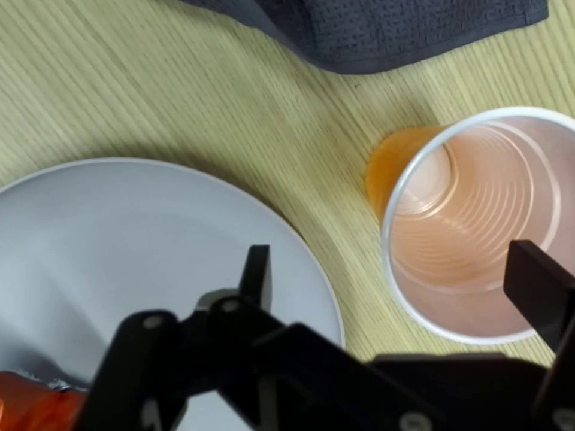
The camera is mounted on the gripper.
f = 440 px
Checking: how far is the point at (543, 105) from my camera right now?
Roughly 26.4 cm.
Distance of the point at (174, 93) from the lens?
Roughly 25.5 cm.
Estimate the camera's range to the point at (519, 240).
Roughly 14.9 cm.
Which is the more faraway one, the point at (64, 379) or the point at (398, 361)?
The point at (64, 379).
